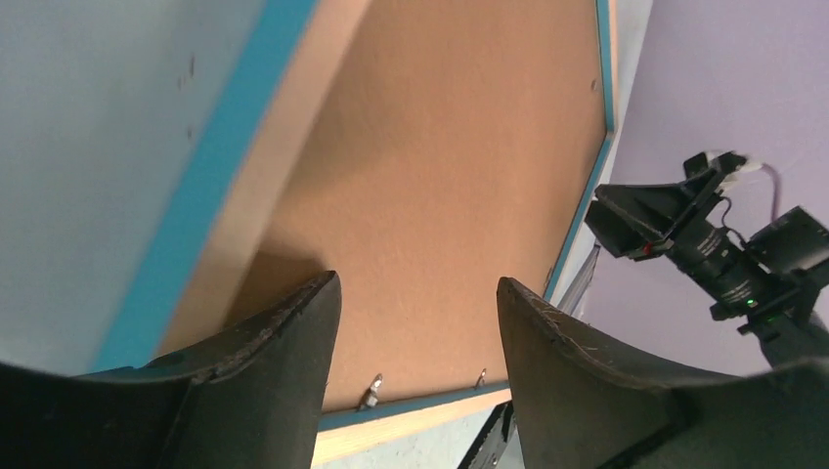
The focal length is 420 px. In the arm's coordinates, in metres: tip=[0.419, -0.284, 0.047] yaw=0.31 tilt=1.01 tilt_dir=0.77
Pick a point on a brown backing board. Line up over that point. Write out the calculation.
Brown backing board: at (430, 199)
Going straight down, the gripper lands at: (346, 259)
Error right in the picture ≈ 0.061 m
Error up in the picture ≈ 0.004 m
Picture right, in the arm's axes = (cos(yaw), sin(yaw)) = (cos(0.31), sin(0.31)) = (0.952, 0.305)
Picture up, in the arm's axes = (-sin(yaw), cos(yaw)) = (-0.305, 0.952)
Move = error right · picture right + error up · picture up = 0.061 · (0.952, 0.305) + 0.004 · (-0.305, 0.952) = (0.057, 0.022) m
Goal = tip + move = (0.419, -0.284) + (0.057, 0.022) = (0.476, -0.262) m
Distance to move = √(0.057² + 0.022²) = 0.061 m
Lined up to begin with (within 0.02 m)? 0.061 ≥ 0.02, so no
